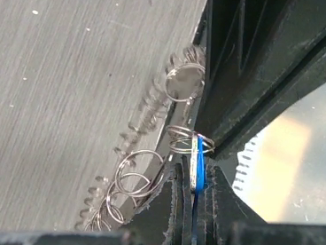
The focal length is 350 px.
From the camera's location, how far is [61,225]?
0.420m

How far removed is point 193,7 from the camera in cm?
47.1

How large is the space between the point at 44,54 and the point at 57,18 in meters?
0.047

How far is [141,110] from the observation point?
44.8 cm

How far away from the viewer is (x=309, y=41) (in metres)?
0.111

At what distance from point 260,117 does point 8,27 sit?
0.379 meters

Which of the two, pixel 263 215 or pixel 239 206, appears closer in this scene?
pixel 239 206

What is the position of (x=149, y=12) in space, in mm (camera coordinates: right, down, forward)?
(-17, -142, 458)

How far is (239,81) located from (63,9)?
364mm

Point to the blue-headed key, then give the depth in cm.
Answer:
(197, 160), 12.1 cm

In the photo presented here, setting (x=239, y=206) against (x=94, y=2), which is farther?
(x=94, y=2)

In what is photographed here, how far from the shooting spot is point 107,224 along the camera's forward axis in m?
0.427

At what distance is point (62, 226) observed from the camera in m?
0.420

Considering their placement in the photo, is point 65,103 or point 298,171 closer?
point 65,103

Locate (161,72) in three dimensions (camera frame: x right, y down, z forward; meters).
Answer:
(-0.001, -0.065, 0.456)

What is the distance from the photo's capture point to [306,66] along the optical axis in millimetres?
118

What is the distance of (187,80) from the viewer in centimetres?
46.3

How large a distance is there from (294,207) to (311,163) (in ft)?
0.225
